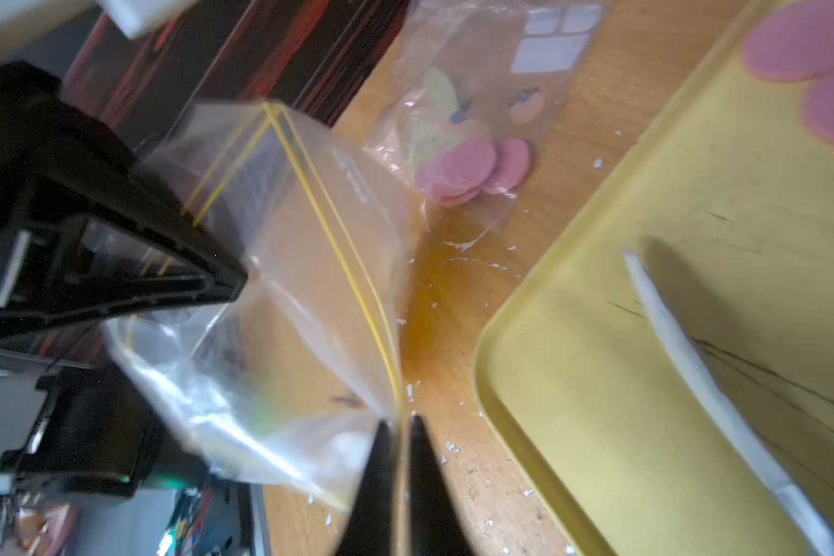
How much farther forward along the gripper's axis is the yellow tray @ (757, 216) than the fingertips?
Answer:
It's 3.2 inches.
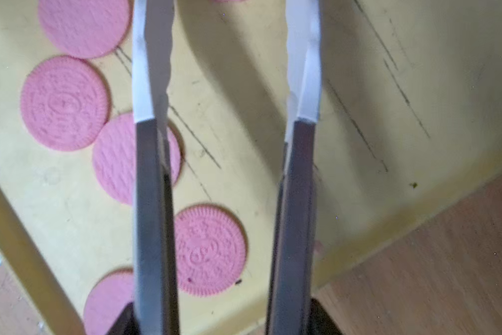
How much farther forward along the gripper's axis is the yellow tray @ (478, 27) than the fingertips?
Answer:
It's 4.2 inches.
